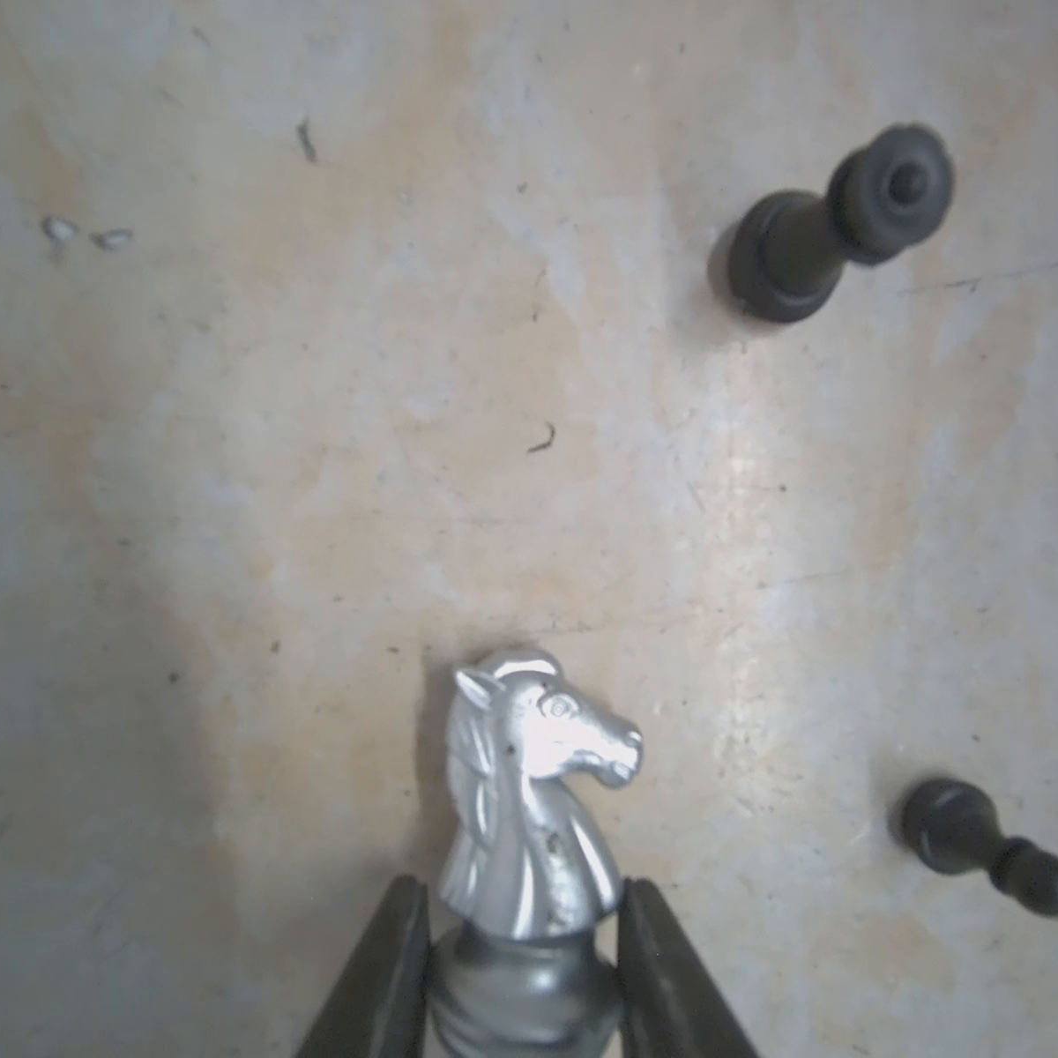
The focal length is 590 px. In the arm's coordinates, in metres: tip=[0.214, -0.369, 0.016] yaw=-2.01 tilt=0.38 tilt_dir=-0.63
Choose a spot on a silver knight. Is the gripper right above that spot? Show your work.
Silver knight: at (535, 779)
Spot straight below the gripper: (502, 884)
Error right in the image ≈ 0.004 m
Error up in the image ≈ 0.022 m
Image right, in the arm's axes = (cos(yaw), sin(yaw)) = (cos(-2.01), sin(-2.01)) = (-0.425, -0.905)
Image up, in the arm's axes = (-sin(yaw), cos(yaw)) = (0.905, -0.425)
Move = error right * image right + error up * image up = 0.004 * (-0.425, -0.905) + 0.022 * (0.905, -0.425) = (0.018, -0.013) m
New position = tip + move = (0.214, -0.369) + (0.018, -0.013) = (0.232, -0.382) m
Distance to move = sqrt(0.018^2 + (-0.013)^2) = 0.022 m
Lined up (within 0.02 m)? 0.022 >= 0.02, so no
